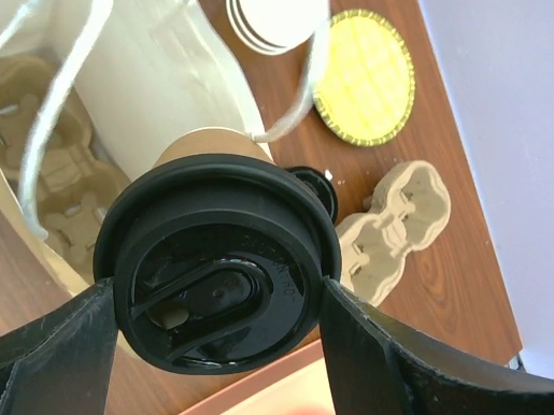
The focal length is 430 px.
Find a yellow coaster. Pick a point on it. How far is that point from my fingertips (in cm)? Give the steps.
Where the fingertips would meet: at (217, 275), depth: about 14.9 cm
Yellow coaster: at (365, 94), depth: about 57.4 cm
Forward = object depth - fingertip depth = 57.4 - 14.9 = 42.5 cm
Right of the fingertips: about 19.7 cm
Down from the fingertips: about -19.6 cm
Total distance = sqrt(forward^2 + right^2 + down^2) = sqrt(42.5^2 + 19.7^2 + (-19.6)^2) = 50.8 cm
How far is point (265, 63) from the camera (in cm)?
52.3
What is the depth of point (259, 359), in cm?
15.5
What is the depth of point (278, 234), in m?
0.13
